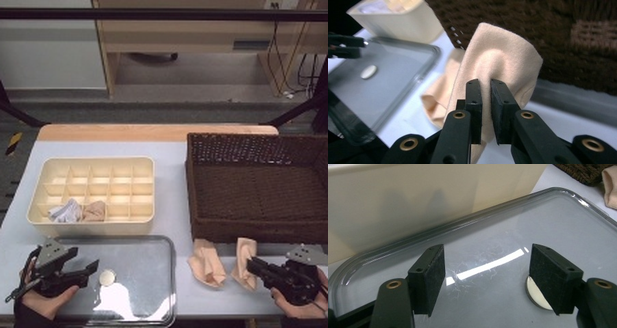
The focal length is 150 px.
**Between the spot at pixel <390, 87> and the peach cloth @ <498, 61>, how far is it?**
23.4 centimetres

**farther from camera: the peach cloth @ <498, 61> or the spot at pixel <415, 22>?**
the spot at pixel <415, 22>

**In terms of distance from the camera, by what margin does the spot at pixel <399, 95> exceed the spot at pixel <377, 145>?**
4.7 centimetres

**distance camera the basket wall @ <539, 41>**
13.6 centimetres

**What's the depth of the spot at pixel <390, 87> in this frame?**
26.3 centimetres

**Judging by depth only, is the spot at pixel <436, 71> nearer to the viewer than the spot at pixel <491, 13>? Return a boolean.**
false

**What's the as-the-crow-flies distance from the basket wall @ <539, 41> to the spot at pixel <399, 95>?**
21.8 centimetres

**How far away does the spot at pixel <432, 63> sit from the point where this was shot?**
26.4 centimetres

